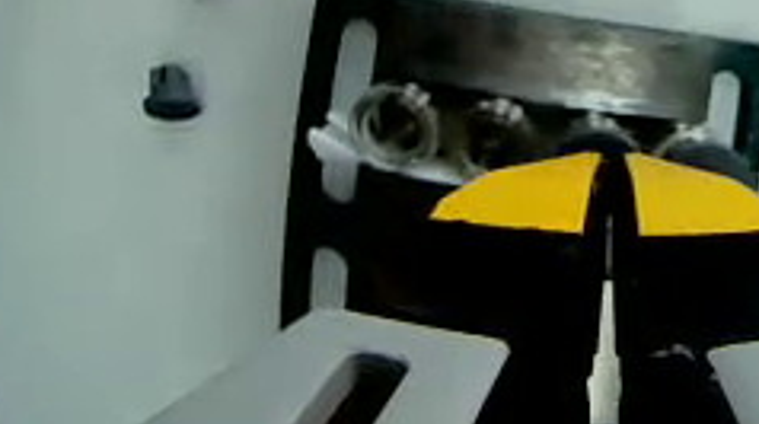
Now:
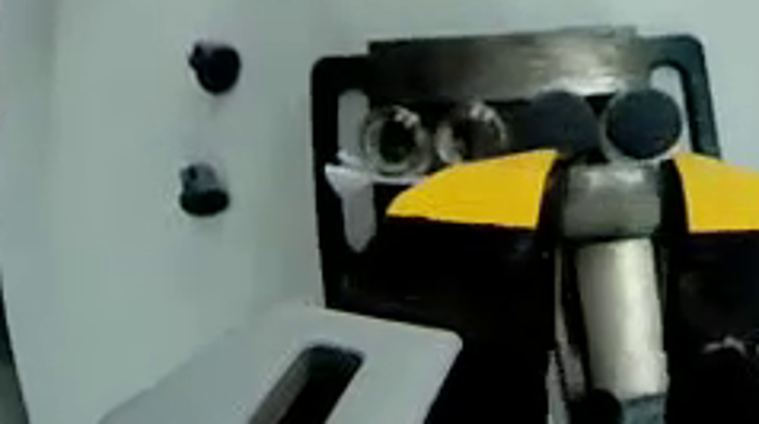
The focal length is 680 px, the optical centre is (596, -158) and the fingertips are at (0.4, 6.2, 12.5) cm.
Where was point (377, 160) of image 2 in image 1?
[368, 140]
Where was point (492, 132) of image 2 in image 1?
[518, 134]
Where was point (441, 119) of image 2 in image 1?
[457, 109]
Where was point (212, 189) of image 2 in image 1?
[182, 98]
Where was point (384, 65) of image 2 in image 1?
[406, 8]
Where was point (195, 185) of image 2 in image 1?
[164, 90]
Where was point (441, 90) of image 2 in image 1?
[465, 72]
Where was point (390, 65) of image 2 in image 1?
[413, 13]
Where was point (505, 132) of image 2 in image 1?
[535, 136]
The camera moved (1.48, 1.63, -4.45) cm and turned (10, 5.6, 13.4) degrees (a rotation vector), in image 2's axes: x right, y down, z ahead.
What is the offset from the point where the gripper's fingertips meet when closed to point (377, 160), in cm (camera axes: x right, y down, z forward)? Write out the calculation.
Same point in image 1: (368, 140)
Lens distortion: significant, but it mostly cancels in the depth
Corrected for the turn = (368, 140) rotated by (-10, -5.6, -13.4) degrees = (365, 371)
Parallax in y = 371 - 160 = 211 px
Pixels from centre = 371 - (-158) = 529 px
Depth = (focal length * move down - pixels from centre * move ahead) / parallax = (680 * 1.63 - 529 * (-4.45)) / 211 = (1108.4 - (-2354.05)) / 211 = 3462.45 / 211 = 16.4 cm
Right of the camera ~ -6.0 cm
Down from the camera ~ 8.7 cm
Offset = (right, down, depth) - fingertips = (-6.0, 8.7, 16.4) - (0.4, 6.2, 12.5) = (-6.4, 2.5, 3.9) cm
Would closing now pinch that exact spot? no
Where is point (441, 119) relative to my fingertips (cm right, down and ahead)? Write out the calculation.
Same point in image 1: (457, 109)
Lens distortion: significant, but it mostly cancels in the depth
Corrected for the turn = (457, 109) rotated by (-10, -5.6, -13.4) degrees = (459, 302)
Parallax in y = 302 - 119 = 183 px
Pixels from centre = 302 - (-158) = 460 px
Depth = (focal length * move down - pixels from centre * move ahead) / parallax = (680 * 1.63 - 460 * (-4.45)) / 183 = (1108.4 - (-2047)) / 183 = 3155.4 / 183 = 17.2 cm
Right of the camera ~ -4.3 cm
Down from the camera ~ 7.6 cm
Offset = (right, down, depth) - fingertips = (-4.3, 7.6, 17.2) - (0.4, 6.2, 12.5) = (-4.7, 1.4, 4.7) cm
Would closing now pinch that exact spot? no
